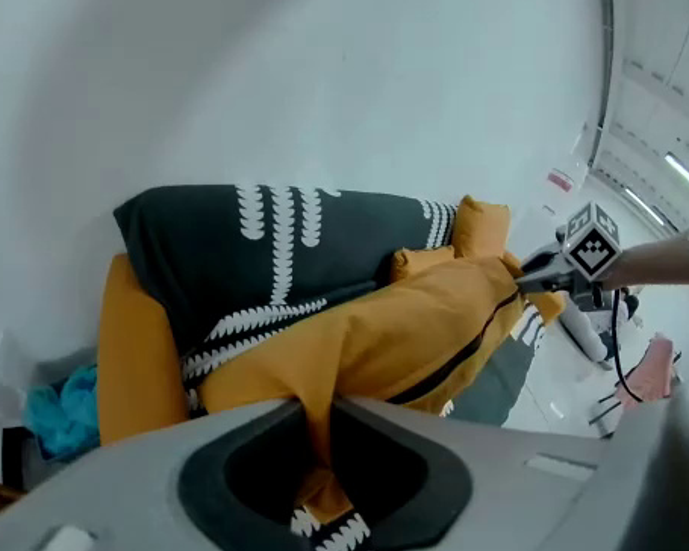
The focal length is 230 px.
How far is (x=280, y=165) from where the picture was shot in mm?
431

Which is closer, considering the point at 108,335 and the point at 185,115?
the point at 108,335

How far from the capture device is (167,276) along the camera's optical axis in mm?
313

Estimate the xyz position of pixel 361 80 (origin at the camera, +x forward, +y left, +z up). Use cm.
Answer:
(39.9, -4.5, 40.3)

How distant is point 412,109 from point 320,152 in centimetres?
28.8

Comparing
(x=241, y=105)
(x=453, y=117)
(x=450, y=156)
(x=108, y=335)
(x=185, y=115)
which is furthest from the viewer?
(x=450, y=156)

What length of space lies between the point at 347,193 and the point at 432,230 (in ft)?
1.359

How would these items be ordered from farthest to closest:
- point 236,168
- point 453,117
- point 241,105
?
point 453,117 → point 236,168 → point 241,105

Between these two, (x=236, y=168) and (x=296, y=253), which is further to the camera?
(x=296, y=253)

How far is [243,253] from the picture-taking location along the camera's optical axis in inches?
16.05

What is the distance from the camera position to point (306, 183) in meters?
0.496

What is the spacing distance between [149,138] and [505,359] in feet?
3.584

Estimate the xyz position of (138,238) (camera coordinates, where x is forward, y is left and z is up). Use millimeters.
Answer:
(273, 318, 62)

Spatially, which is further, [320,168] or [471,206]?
[471,206]

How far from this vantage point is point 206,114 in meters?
0.286

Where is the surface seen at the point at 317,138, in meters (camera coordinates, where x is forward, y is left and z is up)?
(0.438, 0.051, 0.287)

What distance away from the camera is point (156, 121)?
0.796 feet

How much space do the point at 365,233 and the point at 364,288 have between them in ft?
0.535

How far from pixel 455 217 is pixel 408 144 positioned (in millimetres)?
437

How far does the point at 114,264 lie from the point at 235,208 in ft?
0.802

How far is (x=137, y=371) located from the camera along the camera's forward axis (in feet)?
0.666

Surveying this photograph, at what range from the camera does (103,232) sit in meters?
0.268

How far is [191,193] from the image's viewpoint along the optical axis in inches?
12.93
